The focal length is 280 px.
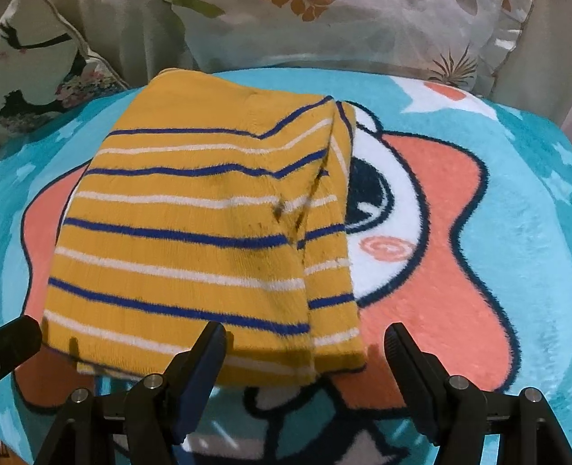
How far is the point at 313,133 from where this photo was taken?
0.185 m

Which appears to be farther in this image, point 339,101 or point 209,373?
point 339,101

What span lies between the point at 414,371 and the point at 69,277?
7.52 inches

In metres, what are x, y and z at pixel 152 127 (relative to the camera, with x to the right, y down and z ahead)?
(-0.107, -0.084, 0.191)

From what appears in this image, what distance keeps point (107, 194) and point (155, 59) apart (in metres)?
0.340

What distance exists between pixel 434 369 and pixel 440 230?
151 millimetres

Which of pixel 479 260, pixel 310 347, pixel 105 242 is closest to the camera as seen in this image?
pixel 310 347

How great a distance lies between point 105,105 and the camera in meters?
0.333

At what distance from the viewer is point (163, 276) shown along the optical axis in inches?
5.63

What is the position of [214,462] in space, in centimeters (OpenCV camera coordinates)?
(-4.8, 14.1, 12.3)

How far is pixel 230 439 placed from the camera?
0.132m

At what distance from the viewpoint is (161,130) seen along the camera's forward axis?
189 mm

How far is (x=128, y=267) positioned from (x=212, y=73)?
34.0 centimetres

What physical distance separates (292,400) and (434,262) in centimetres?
13.8

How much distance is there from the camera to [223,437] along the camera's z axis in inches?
5.22

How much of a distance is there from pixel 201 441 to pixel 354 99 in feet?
1.142

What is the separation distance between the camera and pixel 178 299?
13.9cm

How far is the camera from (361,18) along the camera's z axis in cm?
24.2

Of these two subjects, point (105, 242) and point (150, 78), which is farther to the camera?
point (150, 78)

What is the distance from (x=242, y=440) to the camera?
13.1 centimetres

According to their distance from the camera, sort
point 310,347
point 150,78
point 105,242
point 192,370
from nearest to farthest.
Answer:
point 192,370
point 310,347
point 105,242
point 150,78

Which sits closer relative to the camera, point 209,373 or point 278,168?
point 209,373

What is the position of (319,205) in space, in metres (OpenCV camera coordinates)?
(0.021, -0.017, 0.174)
